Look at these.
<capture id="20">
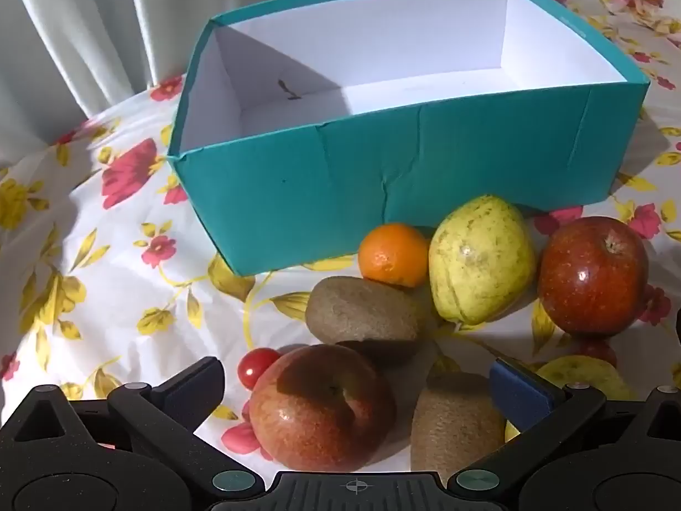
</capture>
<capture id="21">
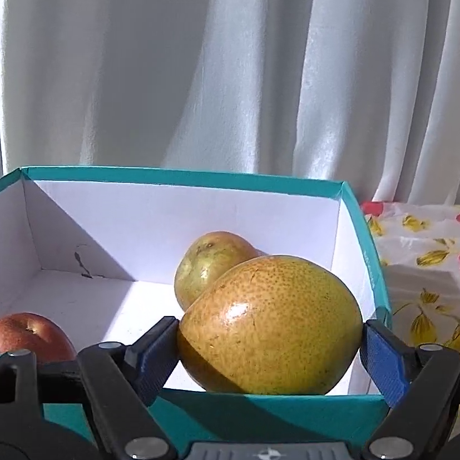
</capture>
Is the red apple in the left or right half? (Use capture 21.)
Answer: left
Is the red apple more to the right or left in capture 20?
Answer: right
